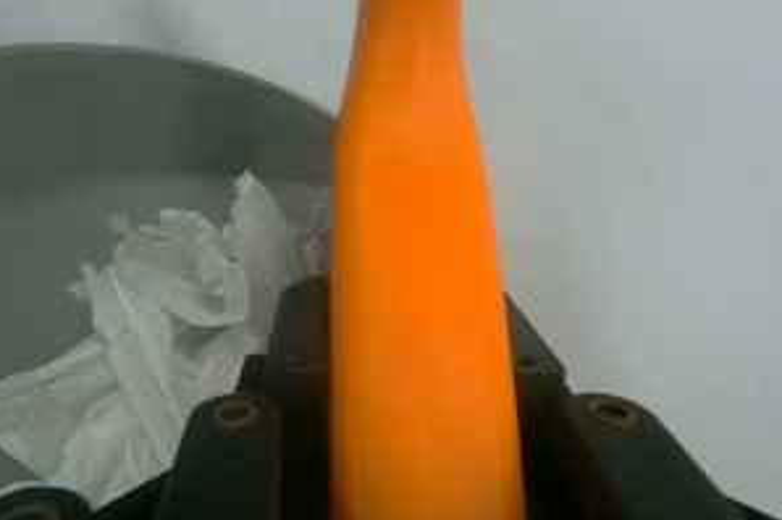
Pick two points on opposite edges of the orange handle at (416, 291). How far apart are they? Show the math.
Physical size ~ 2.3 cm
Endpoints: (334, 294), (499, 289)
Size in pixels = sqrt((499 - 334)**2 + (294 - 289)**2) = 165 px
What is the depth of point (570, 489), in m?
0.069
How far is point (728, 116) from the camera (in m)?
0.187
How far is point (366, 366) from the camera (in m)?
0.074
